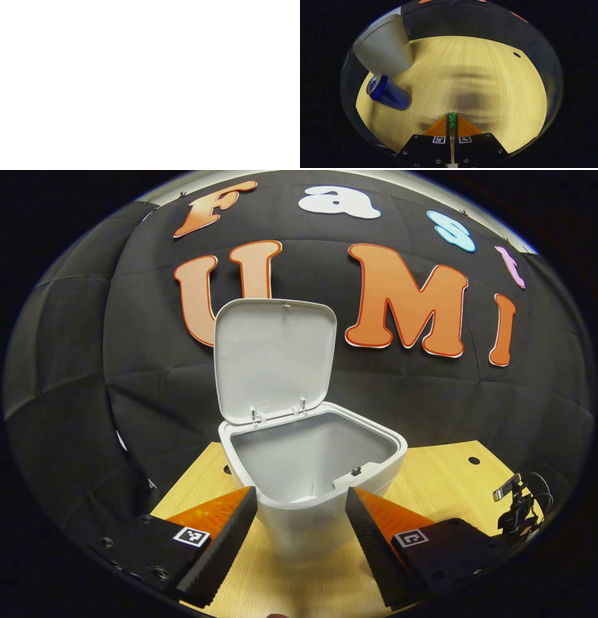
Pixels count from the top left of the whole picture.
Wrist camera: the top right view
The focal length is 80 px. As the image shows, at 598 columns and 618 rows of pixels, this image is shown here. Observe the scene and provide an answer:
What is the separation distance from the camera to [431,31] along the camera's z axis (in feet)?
1.253
